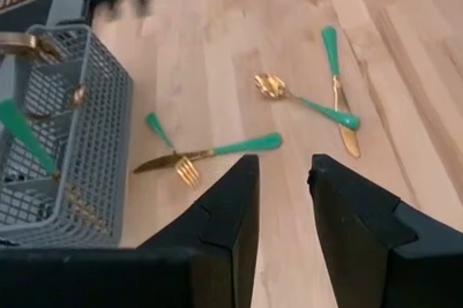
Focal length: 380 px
The remaining forward travel before the fingers are even with the teal handle at (9, 117) is 24.0 cm.
The left/right displacement of the teal handle at (9, 117) relative to the tool tip is 24.4 cm left.
